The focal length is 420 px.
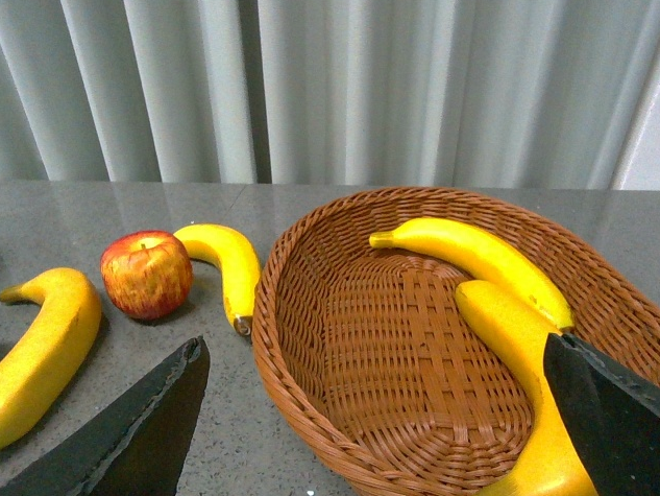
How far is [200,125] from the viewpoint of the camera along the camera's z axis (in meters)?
0.648

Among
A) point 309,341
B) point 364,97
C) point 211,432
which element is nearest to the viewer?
point 211,432

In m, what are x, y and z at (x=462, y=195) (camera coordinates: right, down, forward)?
(0.133, -0.052, 0.418)

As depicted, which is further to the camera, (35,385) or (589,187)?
(589,187)

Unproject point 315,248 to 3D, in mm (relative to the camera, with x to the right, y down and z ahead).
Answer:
(-13, 0, 374)

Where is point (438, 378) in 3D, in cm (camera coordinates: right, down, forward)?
(7.4, 8.9, 28.2)

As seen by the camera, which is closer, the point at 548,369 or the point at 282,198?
the point at 548,369

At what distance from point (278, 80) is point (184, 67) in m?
0.145

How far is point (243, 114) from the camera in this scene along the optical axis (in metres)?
0.596

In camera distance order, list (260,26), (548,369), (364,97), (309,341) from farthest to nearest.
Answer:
1. (364,97)
2. (260,26)
3. (309,341)
4. (548,369)

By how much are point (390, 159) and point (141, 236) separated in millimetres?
420

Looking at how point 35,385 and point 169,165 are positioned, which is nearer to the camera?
point 35,385

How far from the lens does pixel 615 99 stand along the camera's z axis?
0.574m

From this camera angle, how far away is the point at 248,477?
0.234 metres

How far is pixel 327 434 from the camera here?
6.97 inches

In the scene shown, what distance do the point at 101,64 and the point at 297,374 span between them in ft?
1.818

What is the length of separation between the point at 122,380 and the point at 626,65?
2.270ft

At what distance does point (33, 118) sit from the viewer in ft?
2.006

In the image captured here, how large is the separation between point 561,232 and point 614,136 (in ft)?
1.145

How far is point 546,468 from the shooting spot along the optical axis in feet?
0.614

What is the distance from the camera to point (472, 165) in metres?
0.663

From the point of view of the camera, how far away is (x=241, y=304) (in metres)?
0.325

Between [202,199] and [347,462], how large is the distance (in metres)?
0.483
